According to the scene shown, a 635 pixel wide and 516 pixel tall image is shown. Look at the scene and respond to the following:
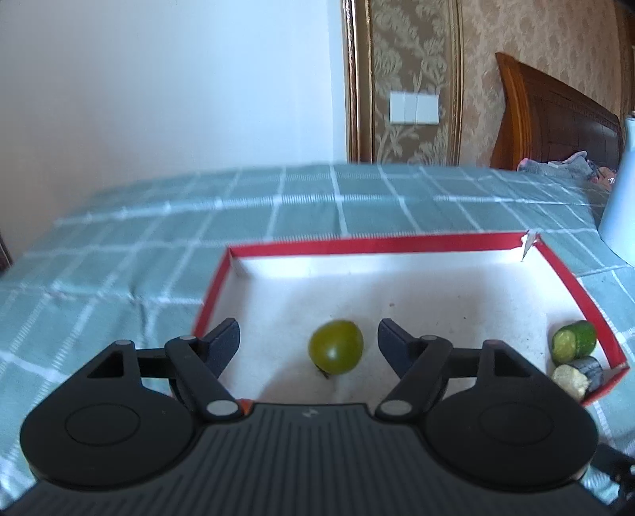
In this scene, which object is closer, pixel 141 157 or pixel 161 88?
pixel 161 88

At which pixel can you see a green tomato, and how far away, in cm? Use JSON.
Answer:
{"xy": [336, 352], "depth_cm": 17.0}

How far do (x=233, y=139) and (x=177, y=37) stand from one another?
1.116 ft

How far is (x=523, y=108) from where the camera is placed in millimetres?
759

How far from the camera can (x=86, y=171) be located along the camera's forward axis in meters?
0.655

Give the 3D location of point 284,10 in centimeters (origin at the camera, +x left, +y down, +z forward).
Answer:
(6.7, -64.0, 59.2)

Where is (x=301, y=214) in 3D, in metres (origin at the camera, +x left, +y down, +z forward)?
(0.010, -0.047, 0.390)

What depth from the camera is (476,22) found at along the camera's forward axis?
2.209ft

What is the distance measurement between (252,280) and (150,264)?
5.40 inches

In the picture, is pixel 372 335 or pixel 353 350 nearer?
pixel 353 350

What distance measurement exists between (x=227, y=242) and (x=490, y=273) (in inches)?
11.49

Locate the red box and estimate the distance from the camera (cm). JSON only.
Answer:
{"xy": [397, 243], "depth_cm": 26.3}

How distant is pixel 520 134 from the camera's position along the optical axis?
0.785 m

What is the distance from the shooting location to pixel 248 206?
420 millimetres

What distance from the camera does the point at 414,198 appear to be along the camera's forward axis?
42.1 cm

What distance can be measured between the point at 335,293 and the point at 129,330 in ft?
0.611

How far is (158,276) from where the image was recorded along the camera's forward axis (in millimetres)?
286

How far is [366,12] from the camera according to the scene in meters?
0.566

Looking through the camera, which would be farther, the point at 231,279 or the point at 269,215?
the point at 269,215
